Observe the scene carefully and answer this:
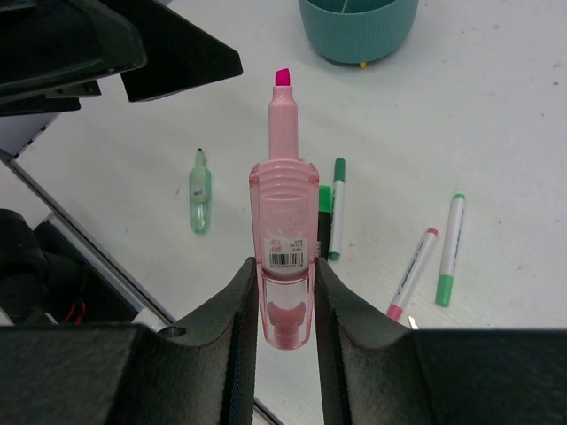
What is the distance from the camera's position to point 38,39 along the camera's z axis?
0.112 metres

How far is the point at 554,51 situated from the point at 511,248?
26.3 centimetres

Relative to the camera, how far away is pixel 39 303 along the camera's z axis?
0.354 meters

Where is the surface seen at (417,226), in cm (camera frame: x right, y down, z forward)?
(14.0, 0.9, 38.2)

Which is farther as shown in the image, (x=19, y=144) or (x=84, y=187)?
(x=19, y=144)

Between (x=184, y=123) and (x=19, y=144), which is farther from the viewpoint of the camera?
(x=19, y=144)

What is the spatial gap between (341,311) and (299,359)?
295 mm

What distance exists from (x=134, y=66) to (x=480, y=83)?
439mm

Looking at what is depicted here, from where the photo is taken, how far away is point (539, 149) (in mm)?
387

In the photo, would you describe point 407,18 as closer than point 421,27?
Yes

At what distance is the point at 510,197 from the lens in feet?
1.230

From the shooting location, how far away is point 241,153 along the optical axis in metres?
0.454

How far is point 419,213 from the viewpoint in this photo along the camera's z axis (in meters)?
0.386

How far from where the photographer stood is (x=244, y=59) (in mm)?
508

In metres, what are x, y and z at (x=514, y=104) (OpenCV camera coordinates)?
(0.266, -0.136, 0.410)

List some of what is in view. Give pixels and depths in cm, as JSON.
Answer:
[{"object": "green-capped white pen", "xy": [337, 208], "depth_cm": 39.8}, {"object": "pink-capped pen", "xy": [413, 274], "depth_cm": 35.9}, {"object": "pink marker", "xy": [283, 221], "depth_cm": 13.1}]

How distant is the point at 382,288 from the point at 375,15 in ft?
0.976

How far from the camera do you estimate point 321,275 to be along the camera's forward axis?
0.120 meters
